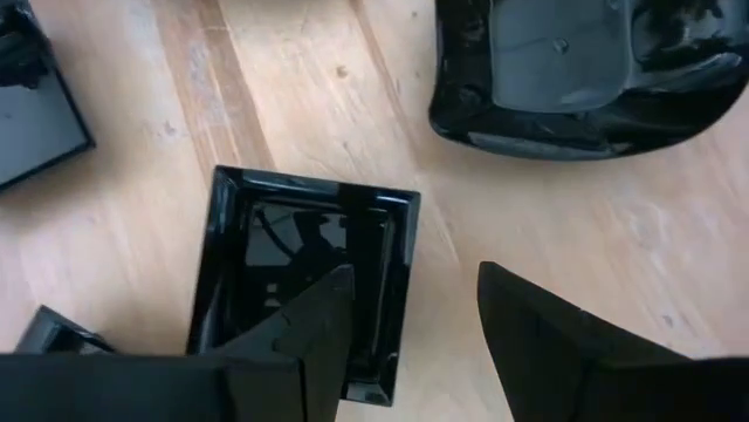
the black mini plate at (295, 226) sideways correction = 3.6 centimeters to the left.
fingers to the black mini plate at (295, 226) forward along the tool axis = 1.5 centimeters.
